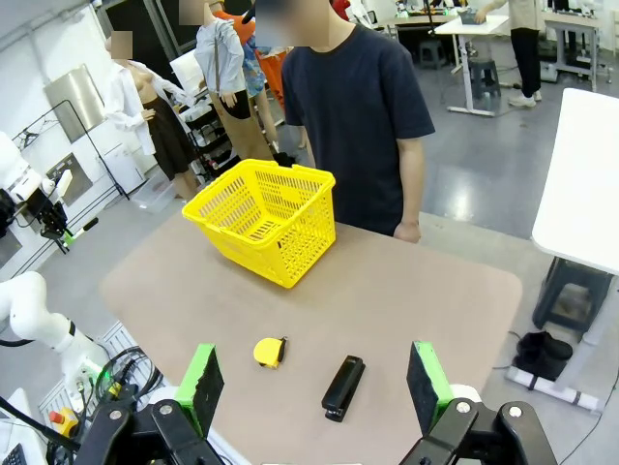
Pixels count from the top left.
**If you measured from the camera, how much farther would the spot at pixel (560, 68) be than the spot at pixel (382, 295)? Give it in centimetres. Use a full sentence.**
The distance from the camera to the spot at pixel (560, 68) exceeds that to the spot at pixel (382, 295) by 197.2 cm.

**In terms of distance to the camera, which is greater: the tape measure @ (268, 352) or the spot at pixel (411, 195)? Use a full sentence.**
Comparing how far the tape measure @ (268, 352) and the spot at pixel (411, 195) are from the camera, the farther is the spot at pixel (411, 195).

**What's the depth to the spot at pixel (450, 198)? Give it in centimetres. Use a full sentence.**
The photo places the spot at pixel (450, 198) at a depth of 219.2 cm.

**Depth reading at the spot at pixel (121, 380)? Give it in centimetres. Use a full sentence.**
The depth at the spot at pixel (121, 380) is 100.3 cm.

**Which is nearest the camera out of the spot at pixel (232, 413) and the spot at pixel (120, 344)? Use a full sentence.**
In the comparison between the spot at pixel (232, 413) and the spot at pixel (120, 344), the closer to the camera is the spot at pixel (232, 413).

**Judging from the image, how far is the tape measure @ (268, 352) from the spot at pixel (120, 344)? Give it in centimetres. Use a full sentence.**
Going straight from the tape measure @ (268, 352) to the spot at pixel (120, 344) covers 89.6 cm.

